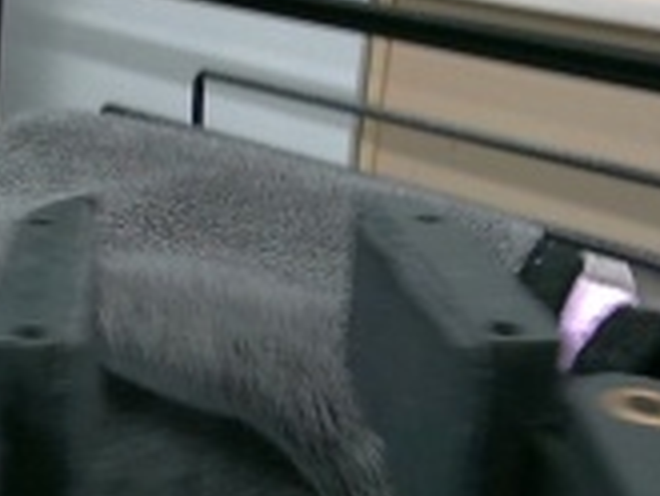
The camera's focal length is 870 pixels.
(1) the depth at the spot at (410, 6)?
Solution: 1.44 m
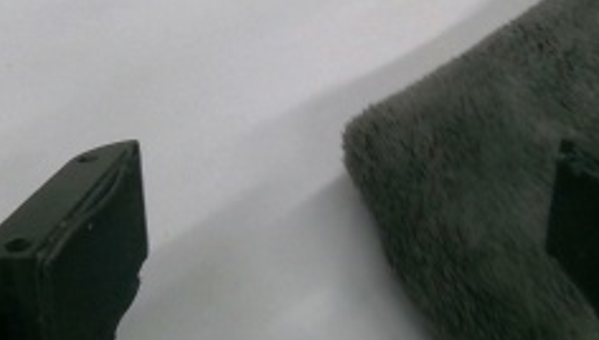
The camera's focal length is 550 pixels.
(2) the depth at the spot at (585, 64)?
Solution: 0.17 m
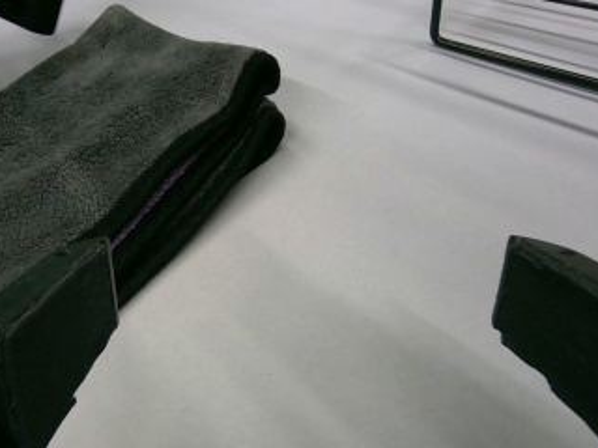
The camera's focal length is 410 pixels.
(3) the depth at the spot at (55, 312)?
Solution: 0.06 m
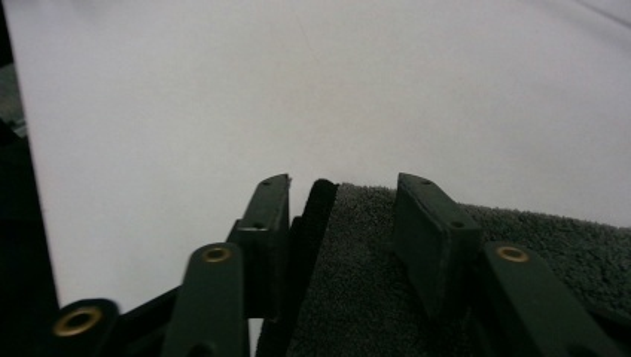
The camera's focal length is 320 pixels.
(4) the depth at the spot at (295, 72)?
Solution: 0.18 m
